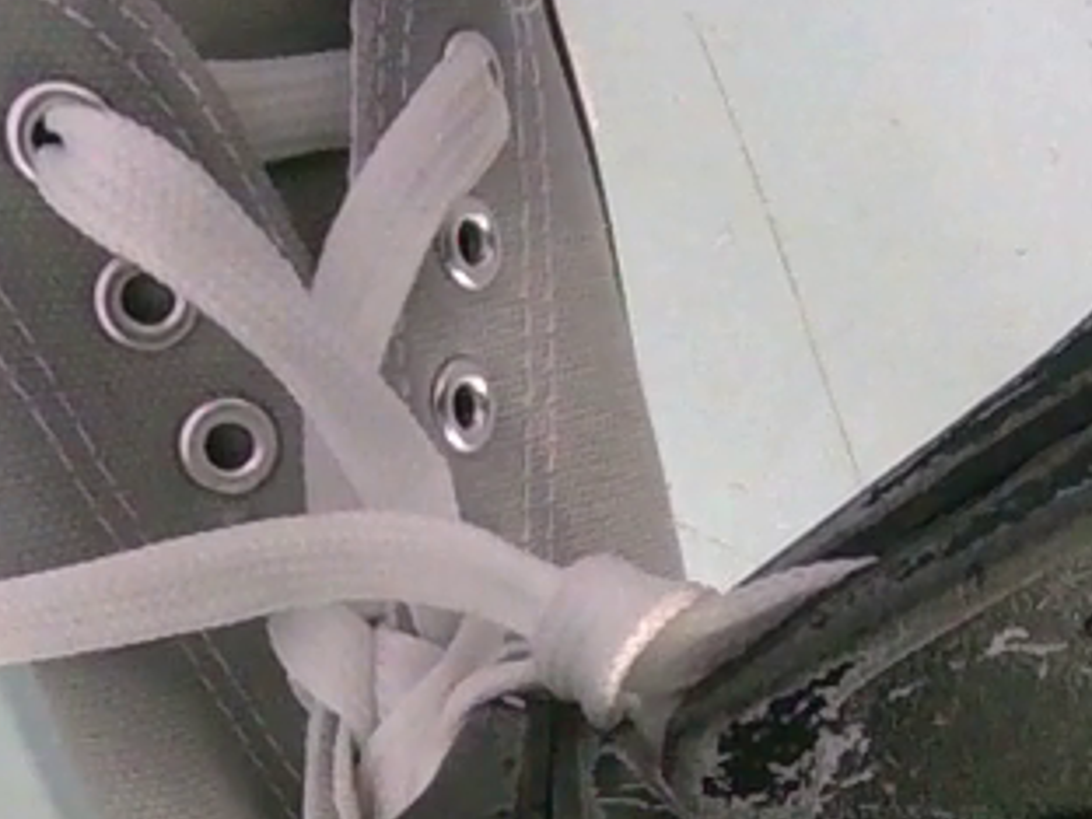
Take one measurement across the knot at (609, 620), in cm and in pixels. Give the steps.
Physical size ≈ 1.2 cm
Edges: (559, 696), (643, 570)
Size in pixels = √((643 − 559)² + (696 − 570)²) = 151 px
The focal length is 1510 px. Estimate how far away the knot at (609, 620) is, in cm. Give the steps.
Depth = focal length × physical size ÷ size in pixels = 1510 × 1.2 ÷ 151 = 12.0 cm
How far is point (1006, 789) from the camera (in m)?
0.115
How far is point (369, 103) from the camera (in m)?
0.143
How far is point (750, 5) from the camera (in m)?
0.221
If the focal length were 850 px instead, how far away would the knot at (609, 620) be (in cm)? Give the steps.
Depth = focal length × physical size ÷ size in pixels = 850 × 1.2 ÷ 151 = 6.8 cm
